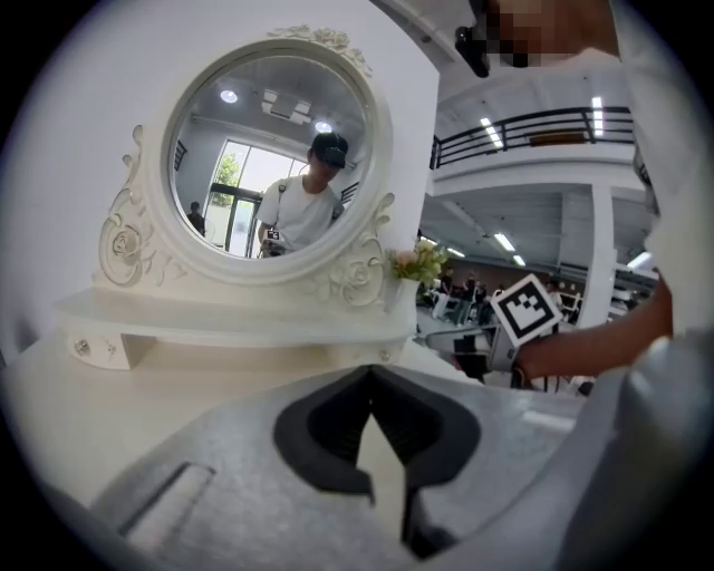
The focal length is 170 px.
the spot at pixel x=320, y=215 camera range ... 373mm
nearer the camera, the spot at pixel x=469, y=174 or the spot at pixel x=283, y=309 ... the spot at pixel x=283, y=309
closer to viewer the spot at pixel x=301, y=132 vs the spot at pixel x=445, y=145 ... the spot at pixel x=301, y=132
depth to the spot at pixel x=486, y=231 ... 4140mm
